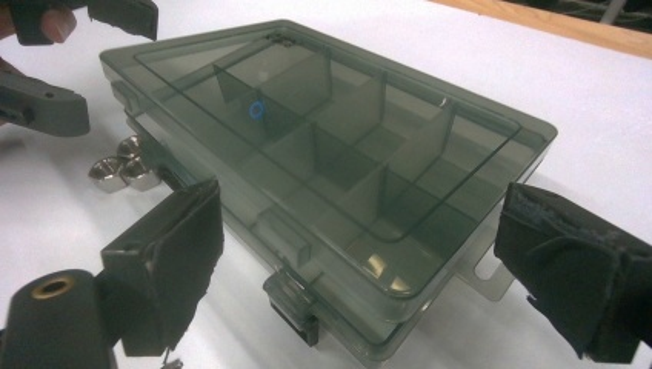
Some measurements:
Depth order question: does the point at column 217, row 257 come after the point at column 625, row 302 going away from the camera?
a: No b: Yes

b

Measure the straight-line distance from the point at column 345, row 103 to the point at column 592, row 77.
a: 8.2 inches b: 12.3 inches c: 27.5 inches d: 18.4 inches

a

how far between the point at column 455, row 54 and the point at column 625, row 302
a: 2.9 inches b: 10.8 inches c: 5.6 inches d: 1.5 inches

b

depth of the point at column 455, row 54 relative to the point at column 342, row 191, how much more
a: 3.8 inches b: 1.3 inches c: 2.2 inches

a

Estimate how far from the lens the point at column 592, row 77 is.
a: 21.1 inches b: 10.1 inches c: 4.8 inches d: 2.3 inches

b

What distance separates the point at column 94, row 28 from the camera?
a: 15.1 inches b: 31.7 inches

a

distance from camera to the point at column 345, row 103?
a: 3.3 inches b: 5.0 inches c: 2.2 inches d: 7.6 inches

d

